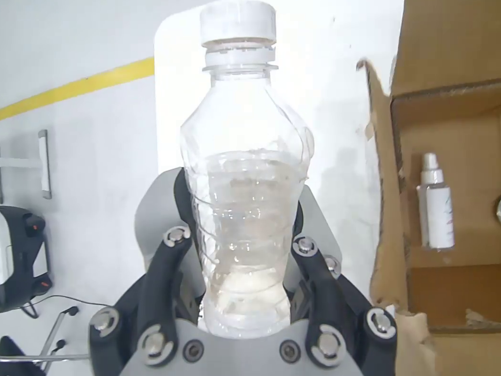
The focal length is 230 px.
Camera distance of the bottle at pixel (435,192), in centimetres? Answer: 30.6 cm
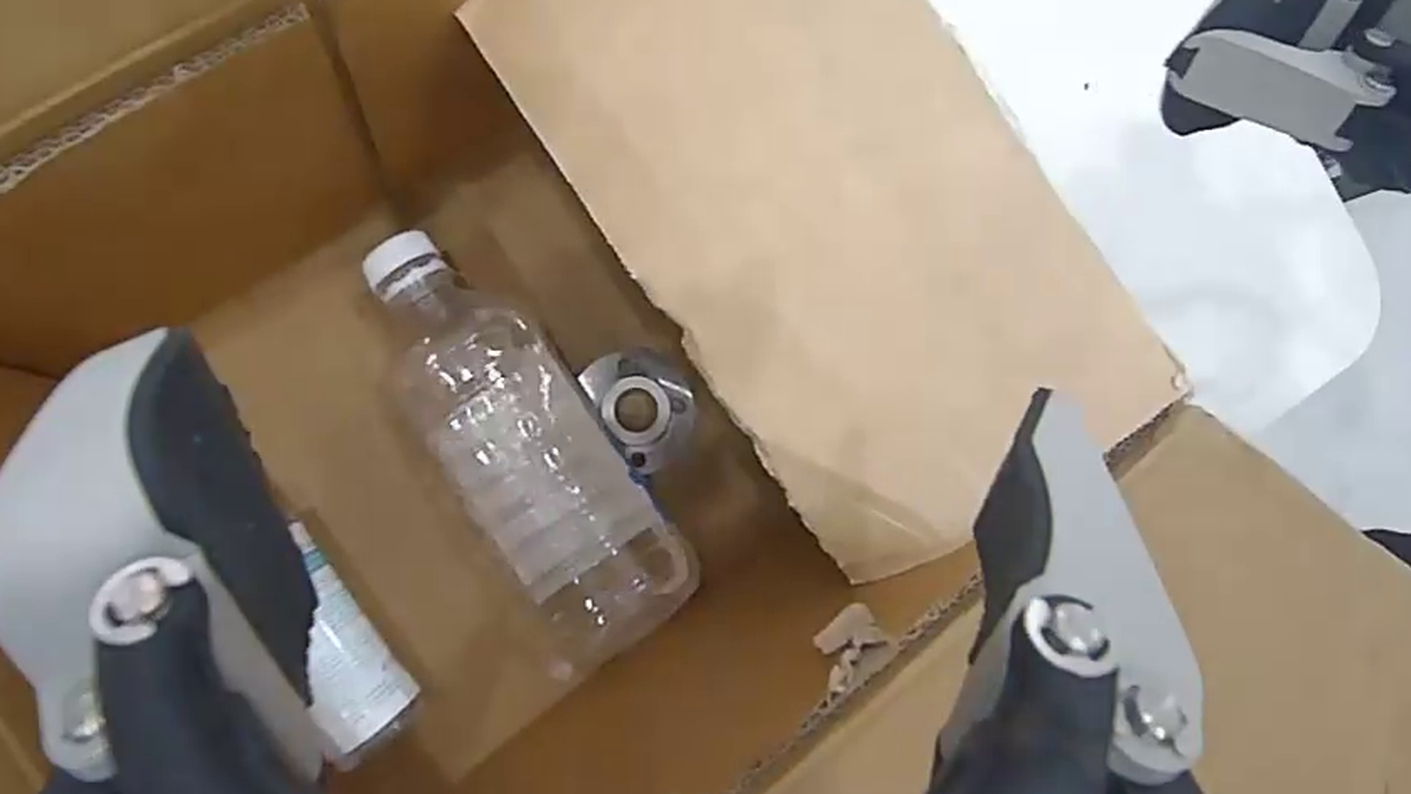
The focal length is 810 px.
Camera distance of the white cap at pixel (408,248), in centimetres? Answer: 34.8 cm
